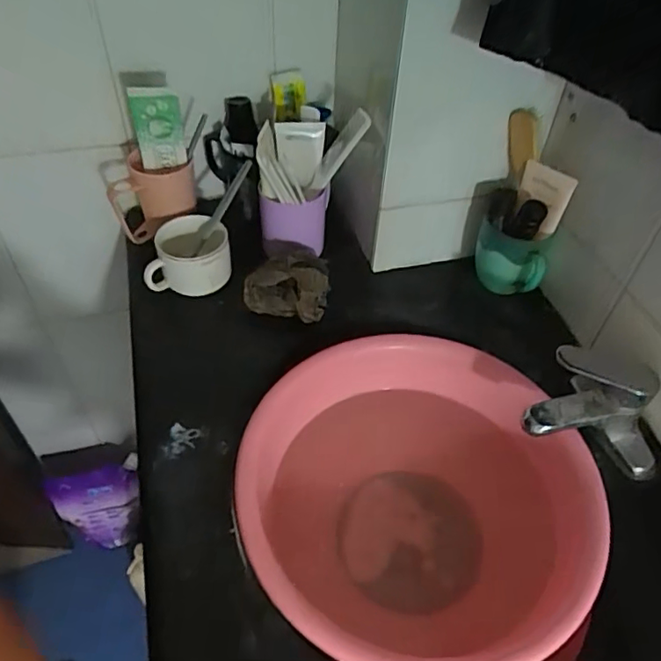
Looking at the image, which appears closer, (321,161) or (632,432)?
(632,432)

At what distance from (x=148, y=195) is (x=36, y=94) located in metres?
0.208

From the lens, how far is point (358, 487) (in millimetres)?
638

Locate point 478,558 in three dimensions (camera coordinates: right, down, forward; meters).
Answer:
(0.150, 0.231, 0.570)

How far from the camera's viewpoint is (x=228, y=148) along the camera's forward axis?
0.750 m

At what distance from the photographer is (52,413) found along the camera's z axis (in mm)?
1149

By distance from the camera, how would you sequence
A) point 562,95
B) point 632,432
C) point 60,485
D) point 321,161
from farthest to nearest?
point 60,485 → point 321,161 → point 562,95 → point 632,432

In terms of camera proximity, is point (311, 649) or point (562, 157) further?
point (562, 157)

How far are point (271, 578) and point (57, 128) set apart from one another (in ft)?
2.065

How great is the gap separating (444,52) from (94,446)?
3.397ft

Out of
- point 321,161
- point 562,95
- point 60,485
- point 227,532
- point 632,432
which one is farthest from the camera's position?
point 60,485

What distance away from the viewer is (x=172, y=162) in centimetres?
71.5

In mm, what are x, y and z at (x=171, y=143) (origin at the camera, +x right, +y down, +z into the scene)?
(-193, -227, 686)

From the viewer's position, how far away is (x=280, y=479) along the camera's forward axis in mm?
644

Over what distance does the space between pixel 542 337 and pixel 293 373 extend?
293 millimetres

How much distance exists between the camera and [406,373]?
2.191ft

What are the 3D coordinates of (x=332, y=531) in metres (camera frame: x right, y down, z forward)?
(0.002, 0.218, 0.613)

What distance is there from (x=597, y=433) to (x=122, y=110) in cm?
67.9

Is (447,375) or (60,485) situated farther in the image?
(60,485)

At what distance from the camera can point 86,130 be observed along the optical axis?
0.746 meters

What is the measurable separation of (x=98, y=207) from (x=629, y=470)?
753 millimetres

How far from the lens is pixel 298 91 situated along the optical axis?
75.4 centimetres

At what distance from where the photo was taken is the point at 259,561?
490 millimetres
